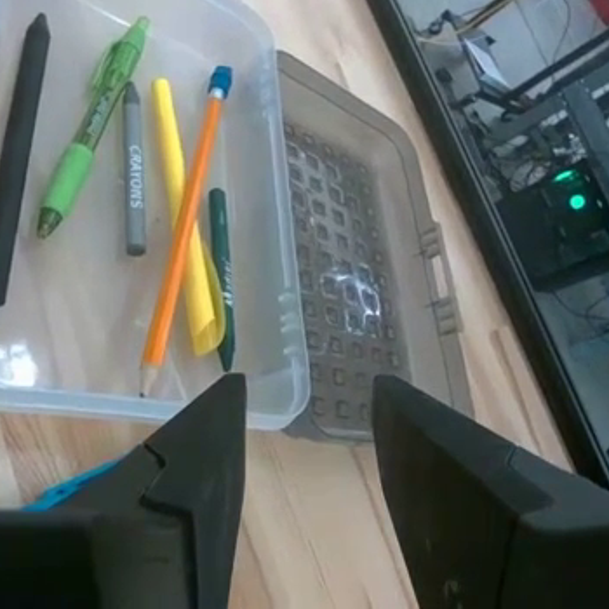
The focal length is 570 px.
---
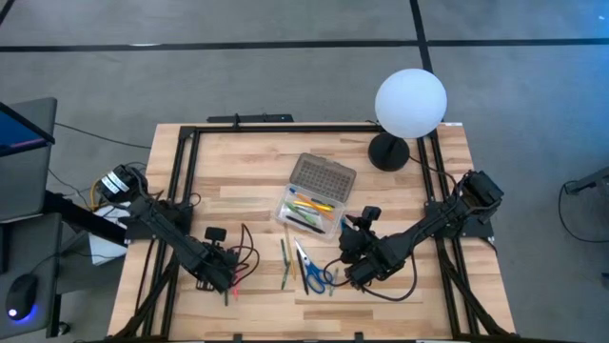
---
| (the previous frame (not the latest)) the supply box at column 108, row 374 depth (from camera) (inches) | 8 |
